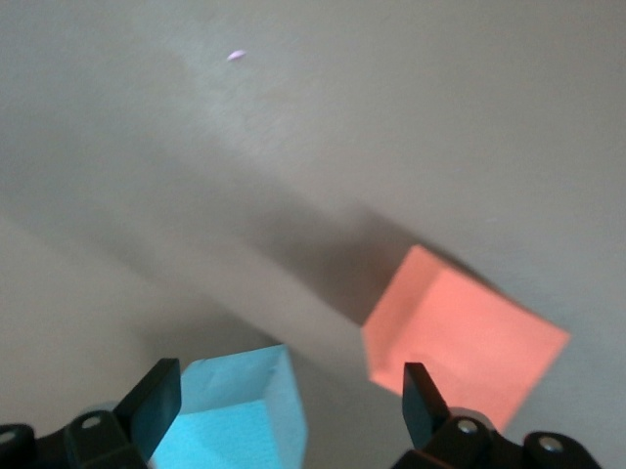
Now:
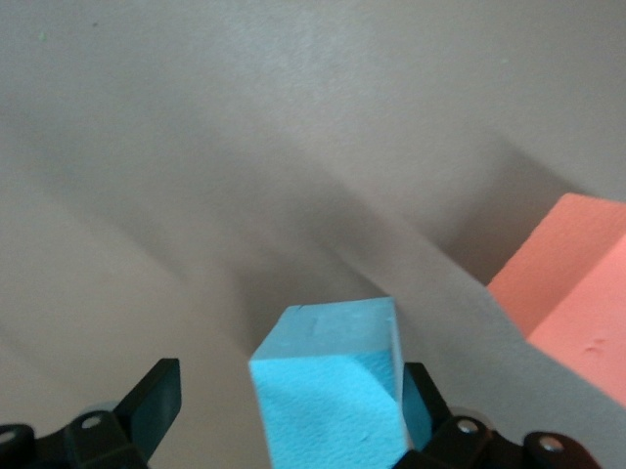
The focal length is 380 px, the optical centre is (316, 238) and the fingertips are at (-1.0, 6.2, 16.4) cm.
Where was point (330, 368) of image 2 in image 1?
[215, 421]
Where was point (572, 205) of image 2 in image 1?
[417, 256]
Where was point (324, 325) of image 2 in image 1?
[218, 379]
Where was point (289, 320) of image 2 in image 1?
[190, 376]
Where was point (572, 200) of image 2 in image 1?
[418, 251]
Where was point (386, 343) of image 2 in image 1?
[264, 394]
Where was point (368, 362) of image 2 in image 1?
[248, 412]
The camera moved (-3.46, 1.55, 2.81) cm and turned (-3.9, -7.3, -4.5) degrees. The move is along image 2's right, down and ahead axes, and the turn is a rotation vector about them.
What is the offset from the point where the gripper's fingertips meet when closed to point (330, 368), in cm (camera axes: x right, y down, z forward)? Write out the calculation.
Match in image 1: (215, 421)
Lens distortion: small
Corrected for the turn = (215, 421) rotated by (3.9, 7.3, 4.5) degrees = (255, 380)
Disparity in x = 255 - 330 = -75 px
Pixels from centre = 255 - 316 = -61 px
Depth = (focal length × move right - pixels from centre × move ahead) / disparity = (380 × (-3.46) - (-61) × 2.81) / (-75) = (-1314.8 - (-171.41)) / (-75) = -1143.39 / (-75) = 15.2 cm
Right of the camera = (x - centre x) × depth / focal length = (330 - 316) × 15.2 / 380 = 0.6 cm
Down from the camera = (y - centre y) × depth / focal length = (368 - 238) × 15.2 / 380 = 5.2 cm
Offset = (right, down, depth) - fingertips = (0.6, 5.2, 15.2) - (-1.0, 6.2, 16.4) = (1.6, -1.0, -1.2) cm
Between the fingers? maybe
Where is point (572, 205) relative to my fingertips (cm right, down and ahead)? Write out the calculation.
Match in image 1: (417, 256)
Lens distortion: small
Corrected for the turn = (417, 256) rotated by (3.9, 7.3, 4.5) degrees = (470, 240)
Disparity in x = 470 - 572 = -102 px
Pixels from centre = 470 - 316 = 154 px
Depth = (focal length × move right - pixels from centre × move ahead) / disparity = (380 × (-3.46) - 154 × 2.81) / (-102) = (-1314.8 - 432.74) / (-102) = -1747.54 / (-102) = 17.1 cm
Right of the camera ≈ 11.7 cm
Down from the camera ≈ -1.5 cm
Offset = (right, down, depth) - fingertips = (11.7, -1.5, 17.1) - (-1.0, 6.2, 16.4) = (12.7, -7.7, 0.7) cm
Between the fingers? no
